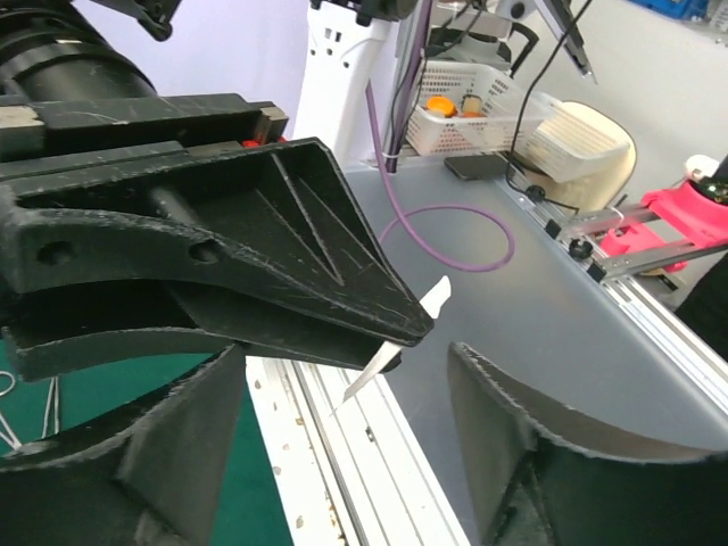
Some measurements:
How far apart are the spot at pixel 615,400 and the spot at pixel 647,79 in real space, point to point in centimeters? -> approx. 222.2 centimeters
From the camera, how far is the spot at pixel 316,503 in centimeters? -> approx. 41.2 centimeters
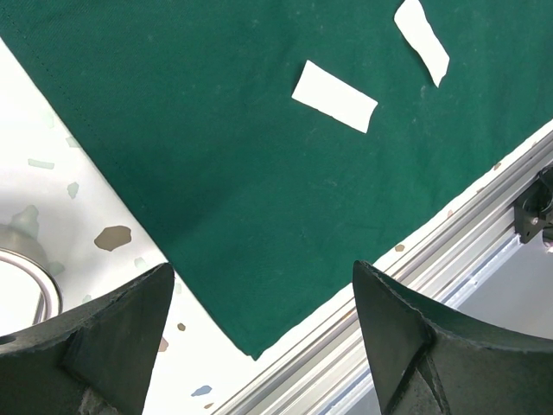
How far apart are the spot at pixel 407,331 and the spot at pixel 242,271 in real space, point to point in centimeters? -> approx. 15.8 centimeters
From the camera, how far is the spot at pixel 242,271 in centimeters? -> approx. 23.4 centimeters
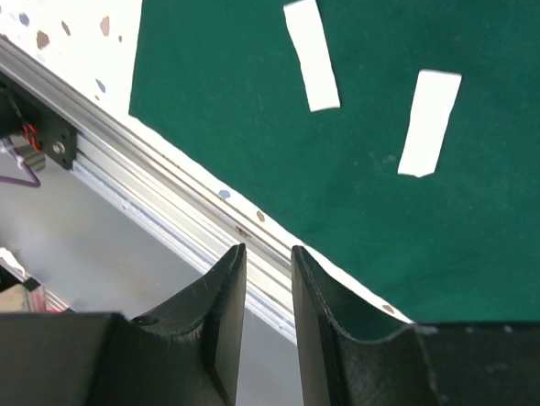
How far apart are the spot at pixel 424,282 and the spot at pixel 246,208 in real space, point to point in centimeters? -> approx. 17.3 centimeters
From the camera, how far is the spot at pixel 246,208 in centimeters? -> approx. 35.6 centimeters
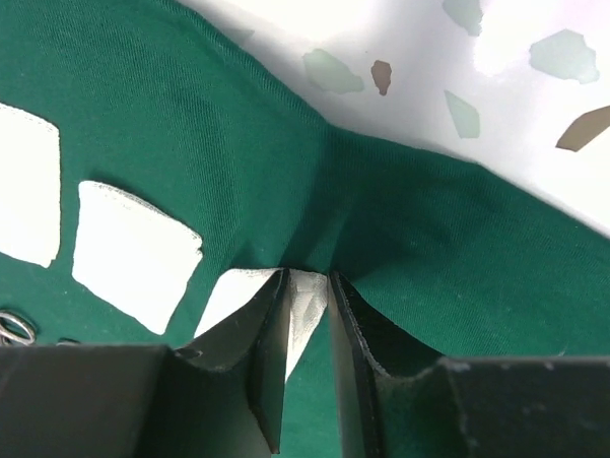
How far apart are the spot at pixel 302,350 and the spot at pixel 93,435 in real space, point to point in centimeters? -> approx. 15.5 centimeters
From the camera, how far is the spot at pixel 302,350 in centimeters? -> approx. 17.9 centimeters
